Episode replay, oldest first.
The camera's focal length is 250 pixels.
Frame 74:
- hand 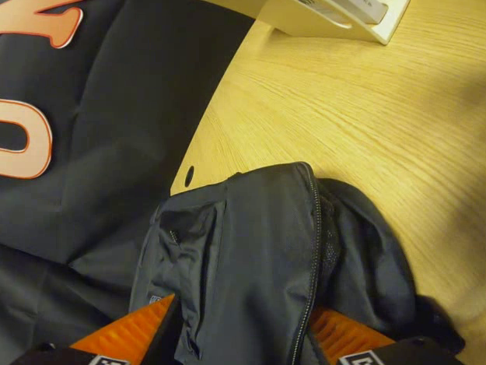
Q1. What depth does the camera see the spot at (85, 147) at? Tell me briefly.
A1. 58.2 centimeters, roughly.

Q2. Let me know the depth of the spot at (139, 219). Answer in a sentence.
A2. Its depth is about 81.2 centimeters.

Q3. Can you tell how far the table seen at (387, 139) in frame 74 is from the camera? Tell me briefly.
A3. 17.0 centimeters or so.

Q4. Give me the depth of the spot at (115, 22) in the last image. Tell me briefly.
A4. Roughly 39.7 centimeters.

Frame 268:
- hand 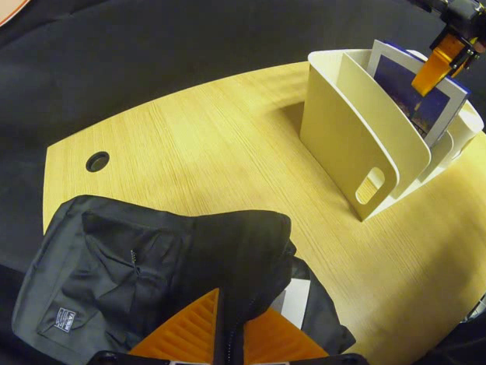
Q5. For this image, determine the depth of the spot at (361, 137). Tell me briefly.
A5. 29.9 centimeters, roughly.

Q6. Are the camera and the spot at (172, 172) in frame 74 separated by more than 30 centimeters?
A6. yep

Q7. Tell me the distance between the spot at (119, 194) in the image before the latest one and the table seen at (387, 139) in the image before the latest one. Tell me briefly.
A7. About 74.9 centimeters apart.

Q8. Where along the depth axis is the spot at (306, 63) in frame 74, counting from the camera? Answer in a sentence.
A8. The depth is 28.6 centimeters.

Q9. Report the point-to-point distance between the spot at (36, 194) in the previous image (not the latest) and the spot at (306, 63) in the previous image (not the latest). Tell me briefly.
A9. Best guess: 83.3 centimeters.

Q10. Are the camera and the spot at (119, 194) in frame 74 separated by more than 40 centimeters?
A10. yep

